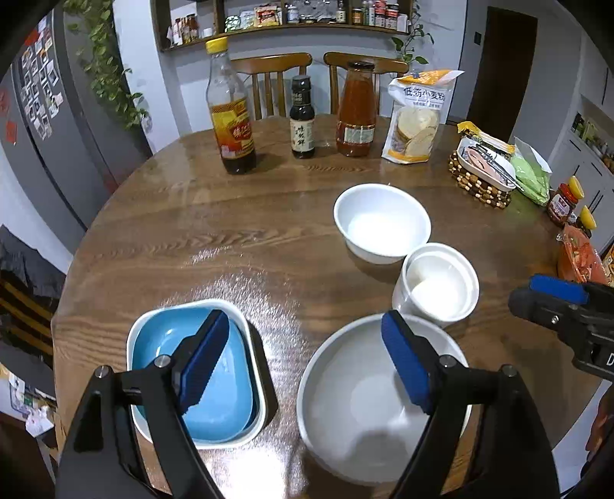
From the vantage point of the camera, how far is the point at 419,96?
1.039 feet

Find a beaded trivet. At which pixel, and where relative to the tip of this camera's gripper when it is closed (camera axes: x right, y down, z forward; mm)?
(476, 184), offset (321, -160, 222)

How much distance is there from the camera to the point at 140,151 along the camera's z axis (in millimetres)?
1057

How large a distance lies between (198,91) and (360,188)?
1.338m

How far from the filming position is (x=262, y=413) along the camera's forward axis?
15.6cm

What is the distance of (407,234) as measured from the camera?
0.929 ft

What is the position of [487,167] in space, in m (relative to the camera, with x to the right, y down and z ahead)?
(0.360, -0.166, 0.350)

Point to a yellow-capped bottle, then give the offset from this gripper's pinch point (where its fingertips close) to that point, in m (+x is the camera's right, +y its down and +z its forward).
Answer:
(229, 111), offset (-0.118, -0.244, 0.165)

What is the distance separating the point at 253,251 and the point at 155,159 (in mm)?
438

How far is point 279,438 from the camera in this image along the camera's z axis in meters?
0.162

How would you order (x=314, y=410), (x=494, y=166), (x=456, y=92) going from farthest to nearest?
(x=456, y=92)
(x=494, y=166)
(x=314, y=410)

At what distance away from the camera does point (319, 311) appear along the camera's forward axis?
0.792 ft

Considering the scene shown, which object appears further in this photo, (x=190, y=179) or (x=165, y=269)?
(x=190, y=179)

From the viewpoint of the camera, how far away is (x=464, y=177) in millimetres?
371

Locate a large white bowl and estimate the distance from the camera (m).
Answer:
[345, 403], 0.174 m

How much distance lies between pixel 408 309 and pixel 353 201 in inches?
6.12

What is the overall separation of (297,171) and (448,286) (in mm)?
302

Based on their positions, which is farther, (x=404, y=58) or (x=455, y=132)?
(x=404, y=58)

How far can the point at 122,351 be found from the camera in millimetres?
202

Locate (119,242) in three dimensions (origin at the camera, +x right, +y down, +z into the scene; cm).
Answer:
(-32.3, -1.4, 30.8)

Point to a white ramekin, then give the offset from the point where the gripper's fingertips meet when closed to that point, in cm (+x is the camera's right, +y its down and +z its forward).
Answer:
(438, 284), offset (14.0, 0.2, 9.3)

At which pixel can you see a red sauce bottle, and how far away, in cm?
(356, 111), 34.6 cm

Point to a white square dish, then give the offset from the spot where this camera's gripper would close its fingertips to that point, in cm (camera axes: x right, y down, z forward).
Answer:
(257,387), offset (-4.3, 8.1, 4.2)
